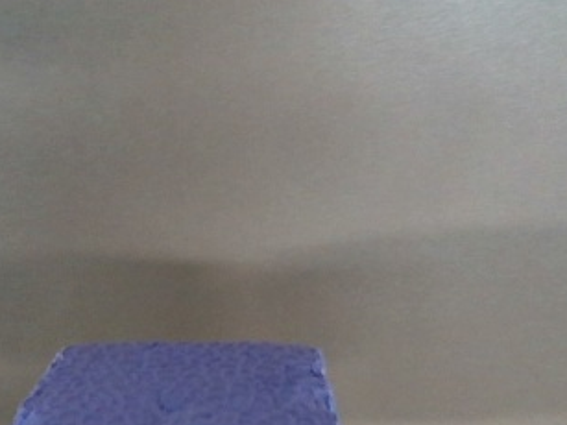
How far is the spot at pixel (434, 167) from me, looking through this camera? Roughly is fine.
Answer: 8 inches
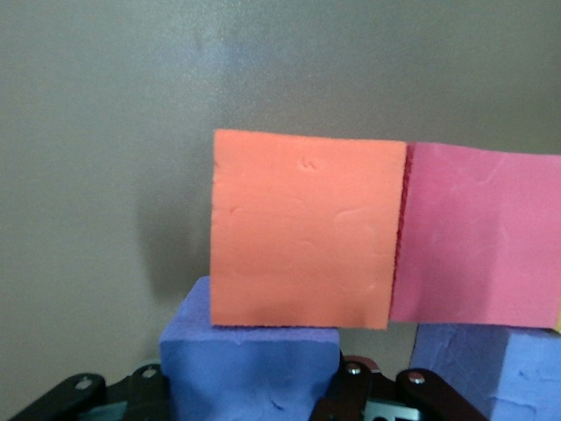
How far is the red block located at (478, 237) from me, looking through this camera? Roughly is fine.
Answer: 4 inches
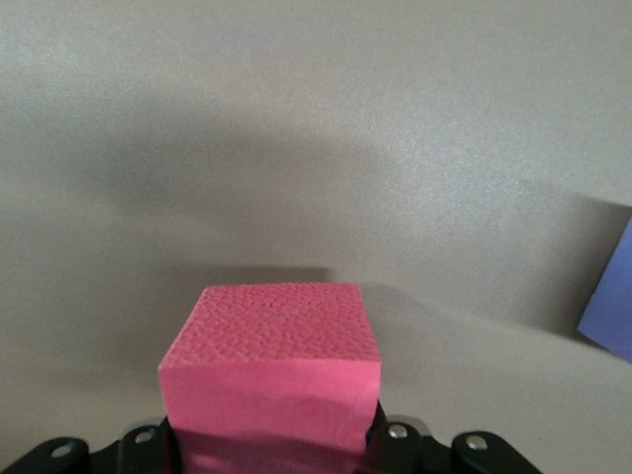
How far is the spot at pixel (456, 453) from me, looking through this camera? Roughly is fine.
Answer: 4 inches
